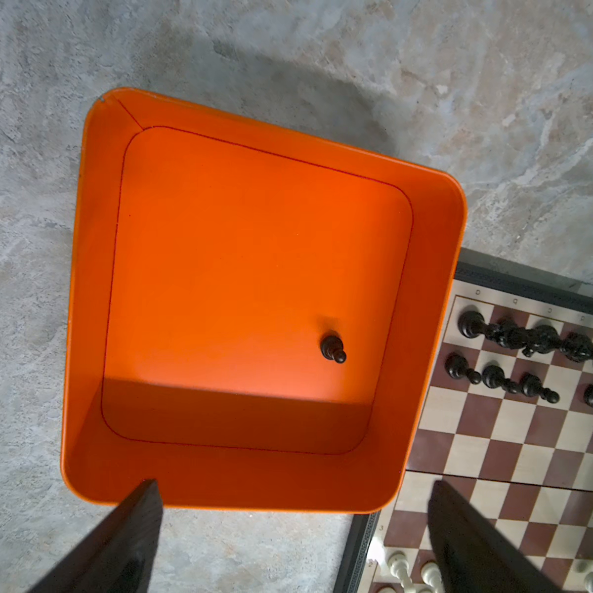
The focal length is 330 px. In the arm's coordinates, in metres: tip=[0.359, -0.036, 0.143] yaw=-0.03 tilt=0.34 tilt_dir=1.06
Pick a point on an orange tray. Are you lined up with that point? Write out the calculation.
Orange tray: at (256, 237)
Where the gripper would land: (258, 351)
Offset right in the picture ≈ -0.001 m
Offset up in the picture ≈ 0.069 m
Picture right, in the arm's axes = (cos(yaw), sin(yaw)) = (cos(-0.03), sin(-0.03)) = (1.000, -0.030)
Picture up, in the arm's axes = (-sin(yaw), cos(yaw)) = (0.030, 1.000)
Move = offset right × picture right + offset up × picture up = -0.001 × (1.000, -0.030) + 0.069 × (0.030, 1.000) = (0.001, 0.069) m
Goal = tip + move = (0.359, -0.036) + (0.001, 0.069) = (0.360, 0.033) m
Length of the move = √(0.001² + 0.069²) = 0.069 m
Lined up (within 0.02 m)? 0.069 ≥ 0.02, so no
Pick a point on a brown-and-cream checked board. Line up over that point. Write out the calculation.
Brown-and-cream checked board: at (565, 472)
Where the gripper would land: (258, 351)
Offset right in the picture ≈ 0.248 m
Offset up in the picture ≈ -0.108 m
Picture right, in the arm's axes = (cos(yaw), sin(yaw)) = (cos(-0.03), sin(-0.03)) = (1.000, -0.030)
Picture up, in the arm's axes = (-sin(yaw), cos(yaw)) = (0.030, 1.000)
Move = offset right × picture right + offset up × picture up = 0.248 × (1.000, -0.030) + (-0.108) × (0.030, 1.000) = (0.245, -0.115) m
Goal = tip + move = (0.359, -0.036) + (0.245, -0.115) = (0.604, -0.151) m
Length of the move = √(0.245² + (-0.115)²) = 0.271 m
Lined up before moving (within 0.02 m)? 0.271 ≥ 0.02, so no
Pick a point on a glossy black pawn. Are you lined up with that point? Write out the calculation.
Glossy black pawn: at (456, 365)
Where the gripper would land: (258, 351)
Offset right in the picture ≈ 0.134 m
Offset up in the picture ≈ -0.012 m
Picture right, in the arm's axes = (cos(yaw), sin(yaw)) = (cos(-0.03), sin(-0.03)) = (1.000, -0.030)
Picture up, in the arm's axes = (-sin(yaw), cos(yaw)) = (0.030, 1.000)
Move = offset right × picture right + offset up × picture up = 0.134 × (1.000, -0.030) + (-0.012) × (0.030, 1.000) = (0.134, -0.016) m
Goal = tip + move = (0.359, -0.036) + (0.134, -0.016) = (0.493, -0.052) m
Length of the move = √(0.134² + (-0.016)²) = 0.135 m
Lined up (within 0.02 m)? 0.135 ≥ 0.02, so no
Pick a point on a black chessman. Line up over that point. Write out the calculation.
Black chessman: at (532, 390)
Where the gripper would land: (258, 351)
Offset right in the picture ≈ 0.195 m
Offset up in the picture ≈ -0.032 m
Picture right, in the arm's axes = (cos(yaw), sin(yaw)) = (cos(-0.03), sin(-0.03)) = (1.000, -0.030)
Picture up, in the arm's axes = (-sin(yaw), cos(yaw)) = (0.030, 1.000)
Move = offset right × picture right + offset up × picture up = 0.195 × (1.000, -0.030) + (-0.032) × (0.030, 1.000) = (0.194, -0.038) m
Goal = tip + move = (0.359, -0.036) + (0.194, -0.038) = (0.553, -0.074) m
Length of the move = √(0.194² + (-0.038)²) = 0.198 m
Lined up before moving (within 0.02 m)? 0.198 ≥ 0.02, so no
